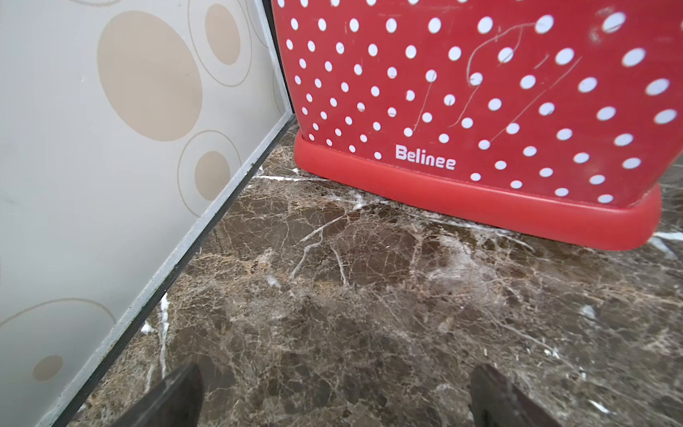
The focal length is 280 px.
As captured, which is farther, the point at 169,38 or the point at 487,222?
the point at 169,38

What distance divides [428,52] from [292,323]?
0.588 ft

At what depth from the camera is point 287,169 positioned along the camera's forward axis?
30.8 centimetres

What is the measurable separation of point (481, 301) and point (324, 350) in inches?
4.22

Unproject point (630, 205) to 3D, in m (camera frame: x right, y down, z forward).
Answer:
(0.169, -0.004, 0.167)

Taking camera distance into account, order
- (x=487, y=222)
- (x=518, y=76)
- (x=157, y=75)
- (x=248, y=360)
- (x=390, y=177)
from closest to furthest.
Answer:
(x=518, y=76)
(x=248, y=360)
(x=487, y=222)
(x=390, y=177)
(x=157, y=75)

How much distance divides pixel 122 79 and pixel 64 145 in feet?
0.232

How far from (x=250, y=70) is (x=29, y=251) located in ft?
0.977

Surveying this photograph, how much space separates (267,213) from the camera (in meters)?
0.266

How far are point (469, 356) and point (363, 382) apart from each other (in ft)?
0.211

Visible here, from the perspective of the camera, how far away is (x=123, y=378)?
17.9 cm

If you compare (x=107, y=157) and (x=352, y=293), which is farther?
(x=107, y=157)

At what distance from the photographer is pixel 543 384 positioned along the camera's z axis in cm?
14.9

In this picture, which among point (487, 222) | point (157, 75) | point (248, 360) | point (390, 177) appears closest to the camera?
point (248, 360)

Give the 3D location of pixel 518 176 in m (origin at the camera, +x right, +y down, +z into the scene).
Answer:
(0.111, -0.022, 0.178)

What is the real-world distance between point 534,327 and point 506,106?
0.123 meters

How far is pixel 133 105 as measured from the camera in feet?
0.811

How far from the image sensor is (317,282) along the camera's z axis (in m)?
0.209

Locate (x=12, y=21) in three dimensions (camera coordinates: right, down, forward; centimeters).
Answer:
(-21.1, -11.5, 17.3)

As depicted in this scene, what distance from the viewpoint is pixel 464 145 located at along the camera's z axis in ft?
0.598

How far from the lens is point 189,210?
0.316 metres

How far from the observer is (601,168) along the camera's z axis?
0.156 meters

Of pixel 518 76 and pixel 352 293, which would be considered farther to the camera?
pixel 352 293
